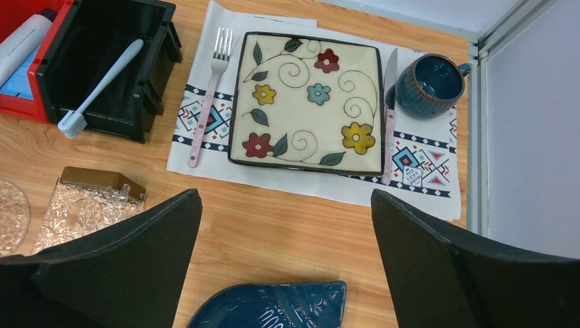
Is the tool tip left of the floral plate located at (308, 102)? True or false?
true
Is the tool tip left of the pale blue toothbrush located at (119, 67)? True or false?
false
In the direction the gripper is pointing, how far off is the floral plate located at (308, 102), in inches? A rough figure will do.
10 in
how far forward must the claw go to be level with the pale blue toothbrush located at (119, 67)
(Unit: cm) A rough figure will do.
27 cm
